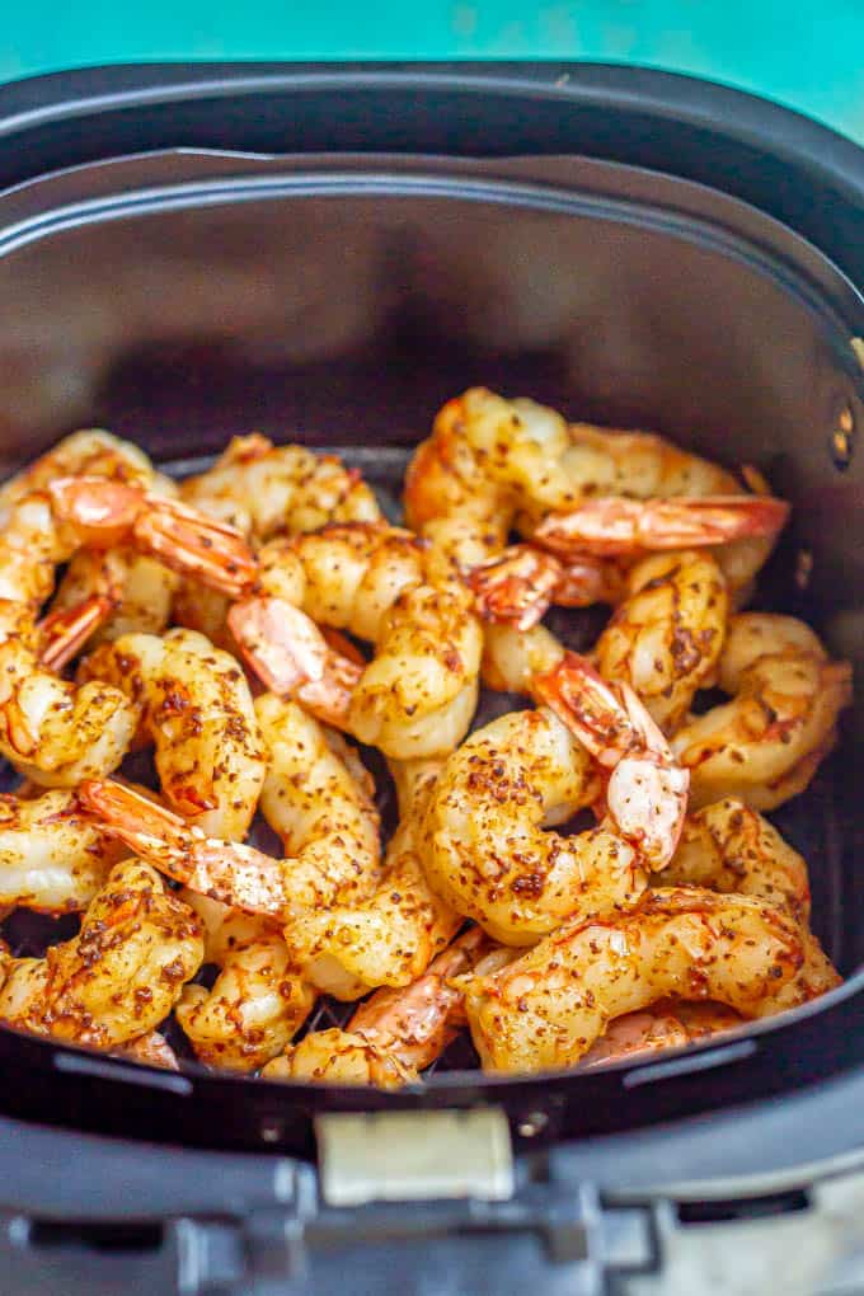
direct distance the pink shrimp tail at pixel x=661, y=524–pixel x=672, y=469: 2.2 cm
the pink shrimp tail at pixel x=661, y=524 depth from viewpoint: 42.0 cm
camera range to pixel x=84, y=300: 42.7 cm
